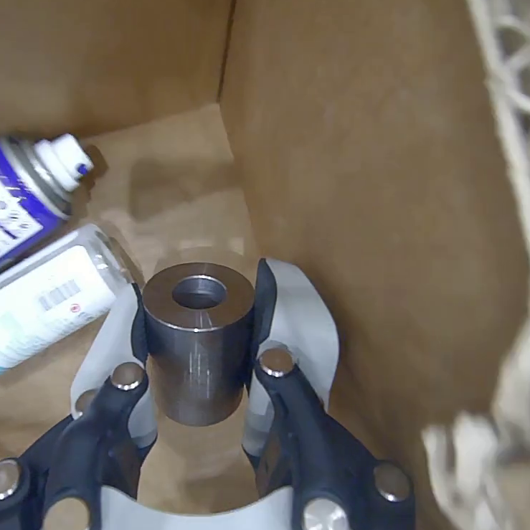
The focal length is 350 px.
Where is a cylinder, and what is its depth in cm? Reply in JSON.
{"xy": [186, 367], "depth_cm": 10.9}
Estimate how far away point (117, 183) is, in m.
0.173
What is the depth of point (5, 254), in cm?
14.8
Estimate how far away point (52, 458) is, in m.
0.070
